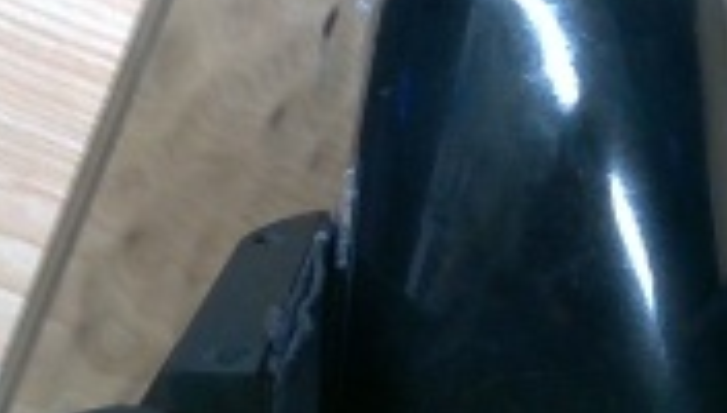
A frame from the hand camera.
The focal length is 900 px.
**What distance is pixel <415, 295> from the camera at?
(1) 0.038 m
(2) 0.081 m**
(2)

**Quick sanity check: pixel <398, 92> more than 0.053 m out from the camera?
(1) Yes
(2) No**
(1)

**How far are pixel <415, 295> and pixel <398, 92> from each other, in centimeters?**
1.9 cm

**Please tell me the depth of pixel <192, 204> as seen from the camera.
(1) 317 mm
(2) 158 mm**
(2)

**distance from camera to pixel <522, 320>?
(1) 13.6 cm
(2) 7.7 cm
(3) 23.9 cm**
(2)

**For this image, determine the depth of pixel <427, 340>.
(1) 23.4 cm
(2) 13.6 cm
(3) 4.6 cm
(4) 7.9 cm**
(4)

